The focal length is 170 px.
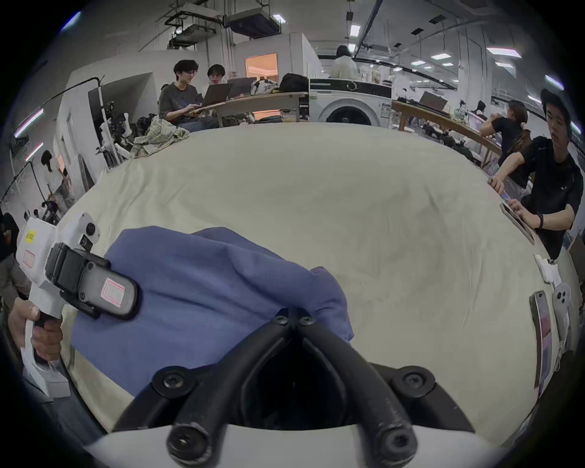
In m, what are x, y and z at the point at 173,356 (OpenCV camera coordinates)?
(-0.083, 0.085, 0.082)

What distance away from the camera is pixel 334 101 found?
3.072ft

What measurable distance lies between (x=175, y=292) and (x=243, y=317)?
0.059 metres

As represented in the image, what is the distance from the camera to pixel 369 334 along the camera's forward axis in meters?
0.105

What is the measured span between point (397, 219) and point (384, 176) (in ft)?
0.405

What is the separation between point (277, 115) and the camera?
5.567 ft

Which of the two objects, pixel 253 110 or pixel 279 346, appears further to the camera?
pixel 253 110

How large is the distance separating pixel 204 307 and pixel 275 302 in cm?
5.3

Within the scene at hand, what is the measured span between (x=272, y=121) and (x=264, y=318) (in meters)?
1.935

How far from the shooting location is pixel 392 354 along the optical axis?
0.091 m

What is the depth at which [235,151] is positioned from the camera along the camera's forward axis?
402 mm

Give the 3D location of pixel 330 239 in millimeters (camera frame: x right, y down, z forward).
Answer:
(38, 6, 171)

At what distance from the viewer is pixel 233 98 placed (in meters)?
1.069

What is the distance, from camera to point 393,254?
154 millimetres

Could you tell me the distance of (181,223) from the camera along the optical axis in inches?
7.91

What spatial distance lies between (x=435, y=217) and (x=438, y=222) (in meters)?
0.011

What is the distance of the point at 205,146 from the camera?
0.502 m

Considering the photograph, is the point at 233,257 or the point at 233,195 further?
the point at 233,195

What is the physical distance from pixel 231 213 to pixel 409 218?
0.228 metres

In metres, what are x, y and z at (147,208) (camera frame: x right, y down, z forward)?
(-0.262, -0.047, 0.239)

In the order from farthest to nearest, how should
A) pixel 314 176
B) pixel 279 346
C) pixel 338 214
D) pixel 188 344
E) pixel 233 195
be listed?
1. pixel 314 176
2. pixel 233 195
3. pixel 338 214
4. pixel 188 344
5. pixel 279 346

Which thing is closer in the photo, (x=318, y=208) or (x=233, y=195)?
(x=318, y=208)

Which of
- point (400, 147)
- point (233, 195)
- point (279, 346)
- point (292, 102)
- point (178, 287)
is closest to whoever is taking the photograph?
point (279, 346)
